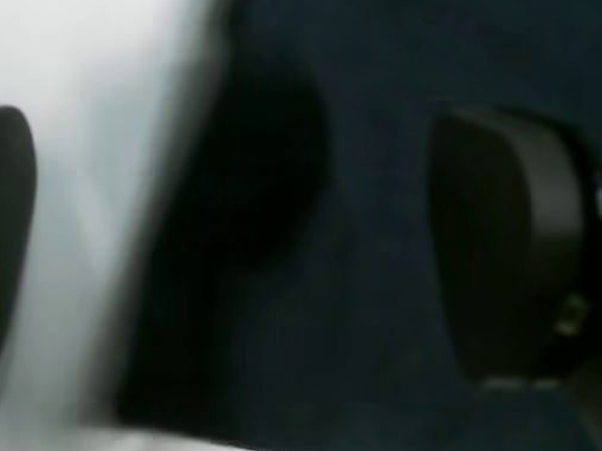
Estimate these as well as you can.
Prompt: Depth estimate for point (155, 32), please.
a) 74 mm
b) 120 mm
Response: b

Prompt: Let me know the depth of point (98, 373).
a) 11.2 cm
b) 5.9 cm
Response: a

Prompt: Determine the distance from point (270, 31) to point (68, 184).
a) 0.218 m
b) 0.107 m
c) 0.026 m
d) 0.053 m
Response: d

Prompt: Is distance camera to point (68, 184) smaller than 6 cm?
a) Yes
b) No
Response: b

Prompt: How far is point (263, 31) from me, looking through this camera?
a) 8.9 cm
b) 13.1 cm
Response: b

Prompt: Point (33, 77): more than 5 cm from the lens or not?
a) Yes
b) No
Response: a

